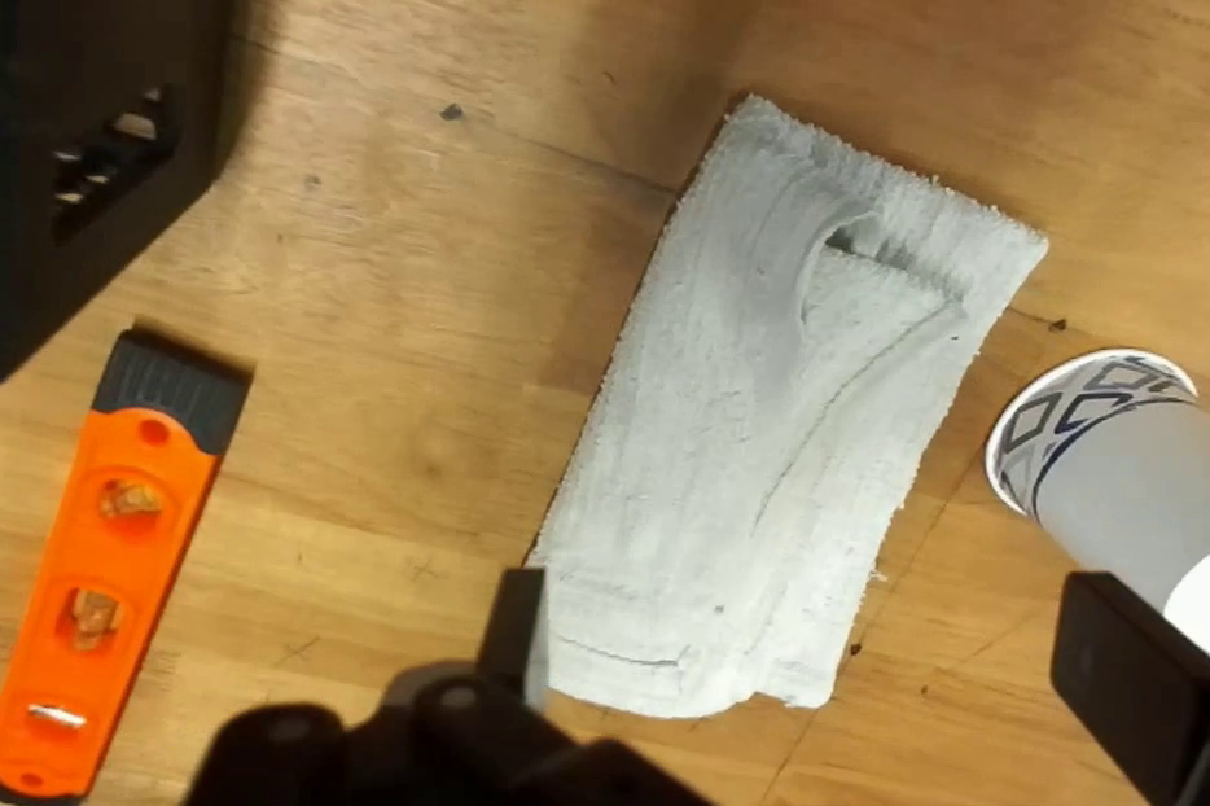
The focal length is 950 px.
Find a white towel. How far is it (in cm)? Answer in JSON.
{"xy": [832, 276], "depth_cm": 27.5}
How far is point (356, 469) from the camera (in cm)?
33.8
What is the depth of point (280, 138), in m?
0.278
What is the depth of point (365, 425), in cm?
32.9
